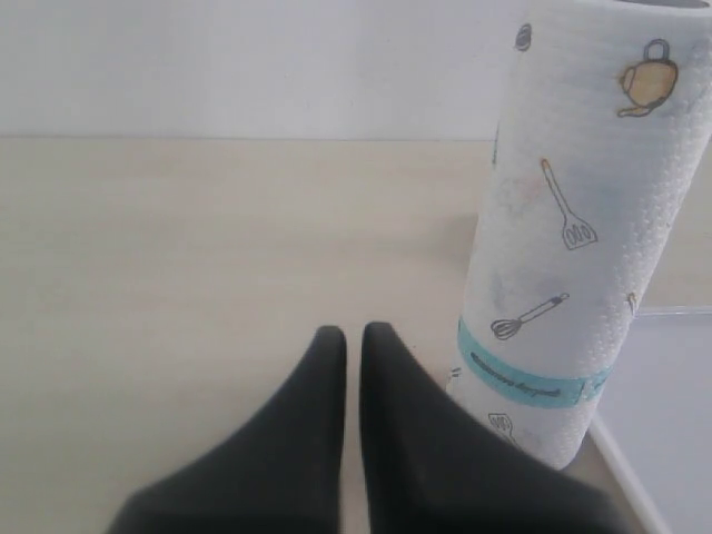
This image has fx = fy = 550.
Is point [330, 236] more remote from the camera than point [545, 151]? yep
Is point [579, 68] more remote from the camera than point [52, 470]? nope
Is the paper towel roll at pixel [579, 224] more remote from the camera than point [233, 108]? nope
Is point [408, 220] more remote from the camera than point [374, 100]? nope
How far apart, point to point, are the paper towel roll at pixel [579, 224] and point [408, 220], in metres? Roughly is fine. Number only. 0.32
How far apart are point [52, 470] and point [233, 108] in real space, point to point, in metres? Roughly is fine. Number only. 0.45
